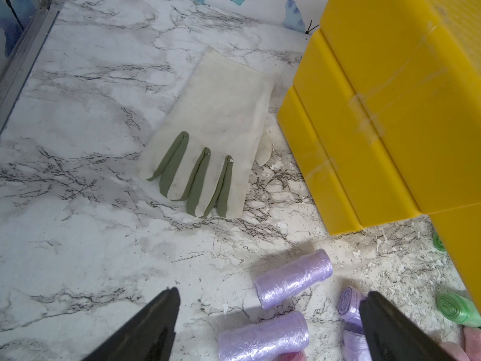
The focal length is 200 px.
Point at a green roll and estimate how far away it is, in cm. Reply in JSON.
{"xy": [456, 307], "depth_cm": 29.5}
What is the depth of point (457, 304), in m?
0.297
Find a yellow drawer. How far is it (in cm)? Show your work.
Pixel: (324, 186)
Edges: (283, 101), (346, 232)
Size in pixels = √((346 − 283)² + (232 − 101)²) = 145 px
Actual size ≈ 19.7 cm
Distance from the camera = focal length × actual size / size in pixels = 200 × 19.7 / 145 = 27.2 cm
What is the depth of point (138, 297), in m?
0.228
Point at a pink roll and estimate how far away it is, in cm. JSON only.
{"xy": [450, 345], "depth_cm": 28.9}
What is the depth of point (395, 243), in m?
0.335
